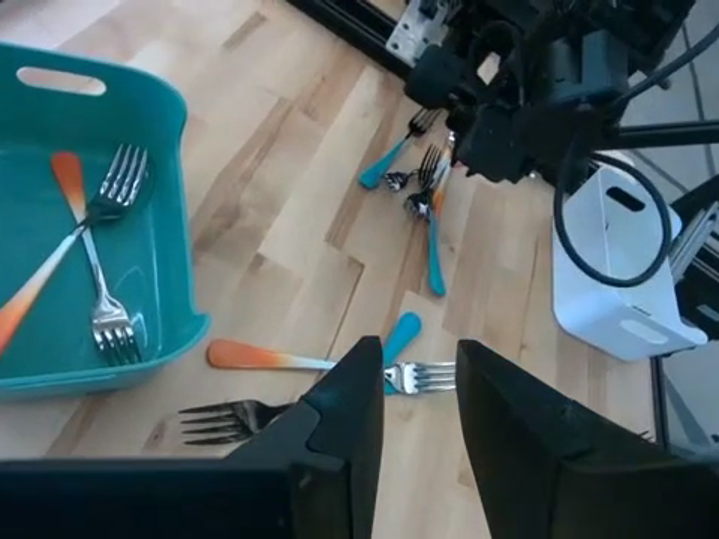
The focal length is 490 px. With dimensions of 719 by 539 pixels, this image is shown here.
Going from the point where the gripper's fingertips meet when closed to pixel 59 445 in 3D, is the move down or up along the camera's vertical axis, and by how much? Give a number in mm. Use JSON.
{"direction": "down", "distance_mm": 80}

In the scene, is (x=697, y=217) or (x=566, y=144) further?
(x=697, y=217)

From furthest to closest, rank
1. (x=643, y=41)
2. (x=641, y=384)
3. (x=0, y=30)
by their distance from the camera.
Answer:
(x=641, y=384)
(x=0, y=30)
(x=643, y=41)

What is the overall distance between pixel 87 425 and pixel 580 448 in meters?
0.30

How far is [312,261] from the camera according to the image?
0.41m

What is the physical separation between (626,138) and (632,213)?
9.2cm

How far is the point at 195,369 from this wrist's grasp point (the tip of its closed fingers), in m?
0.26

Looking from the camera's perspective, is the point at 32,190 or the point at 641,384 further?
the point at 641,384

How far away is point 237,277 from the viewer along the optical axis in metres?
0.38

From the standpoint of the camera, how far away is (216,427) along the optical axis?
0.32 metres

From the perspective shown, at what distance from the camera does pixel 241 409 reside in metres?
0.33

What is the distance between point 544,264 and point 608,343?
110 mm

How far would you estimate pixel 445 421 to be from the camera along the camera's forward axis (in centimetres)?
39.4

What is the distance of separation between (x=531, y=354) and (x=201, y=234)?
325 mm

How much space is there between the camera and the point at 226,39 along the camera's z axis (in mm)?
492

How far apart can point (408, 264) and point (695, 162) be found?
3438mm

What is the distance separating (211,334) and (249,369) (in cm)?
3.6

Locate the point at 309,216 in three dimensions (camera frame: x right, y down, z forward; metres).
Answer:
(-0.044, -0.047, 0.433)

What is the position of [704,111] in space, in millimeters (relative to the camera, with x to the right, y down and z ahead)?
(2594, -1188, 3528)

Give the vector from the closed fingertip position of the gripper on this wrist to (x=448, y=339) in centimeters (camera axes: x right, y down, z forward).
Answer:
(6.7, 4.3, 32.8)

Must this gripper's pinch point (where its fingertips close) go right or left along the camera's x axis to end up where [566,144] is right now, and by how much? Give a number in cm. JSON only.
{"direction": "right", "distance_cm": 13.5}

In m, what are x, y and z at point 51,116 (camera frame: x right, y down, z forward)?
(-0.209, -0.104, 0.336)

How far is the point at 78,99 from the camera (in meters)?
0.33

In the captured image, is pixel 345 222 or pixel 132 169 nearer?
pixel 132 169

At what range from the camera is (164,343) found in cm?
32.2

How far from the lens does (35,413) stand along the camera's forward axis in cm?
28.1

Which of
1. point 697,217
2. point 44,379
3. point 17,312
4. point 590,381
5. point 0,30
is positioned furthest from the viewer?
point 697,217
